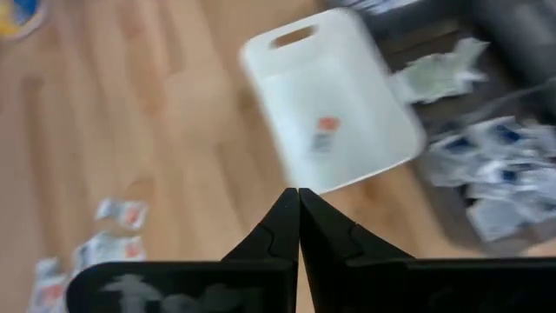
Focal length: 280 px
Q1. Using depth, how far is point 250,216 from point 157,229?
(1) 2.8 in
(2) 7.7 in
(3) 12.7 in
(4) 4.7 in
A1. 4

Q2. How far away from the viewer does point 157,229 sit?
(1) 23.6 in
(2) 13.9 in
A2. 2

Q3. Would you say point 250,216 is behind point 201,81, depth-wise, from the camera's view?
(1) No
(2) Yes
A3. 1

